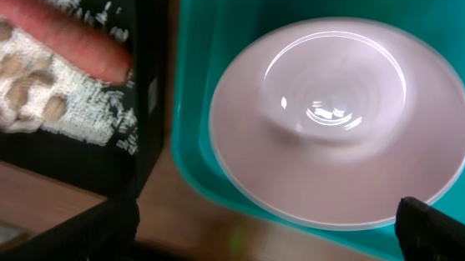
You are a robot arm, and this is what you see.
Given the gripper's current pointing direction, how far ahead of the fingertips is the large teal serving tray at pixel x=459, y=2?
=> ~68 millimetres
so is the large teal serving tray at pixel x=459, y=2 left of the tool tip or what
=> No
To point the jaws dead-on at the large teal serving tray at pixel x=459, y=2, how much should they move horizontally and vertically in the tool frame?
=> 92 millimetres to the right / 63 millimetres up
